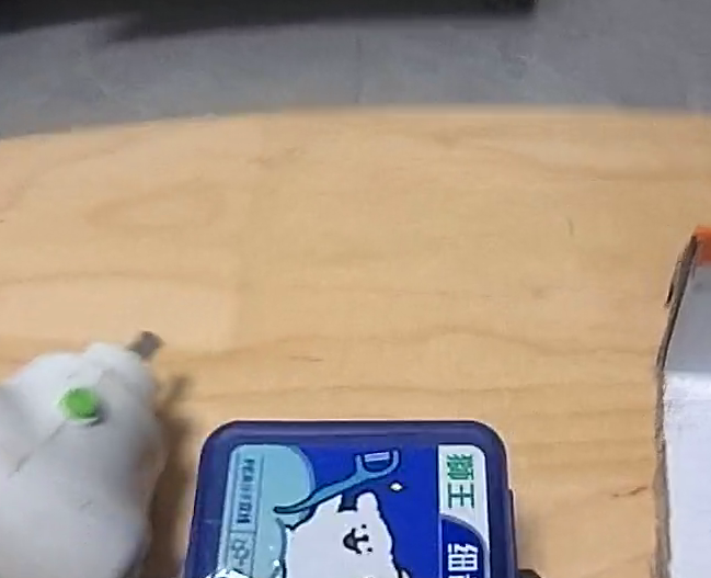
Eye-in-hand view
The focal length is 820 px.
Prompt: Taking depth into account, what's the distance between the mug seen at (6,497) and the blue floss case seen at (345,574)?
Response: 6.7 centimetres

Prompt: What's the camera's distance to the blue floss case seen at (345,574)?
Response: 11.8 centimetres

Prompt: I want to know how far point (376,26) is from point (337,121).
Response: 88.2 centimetres

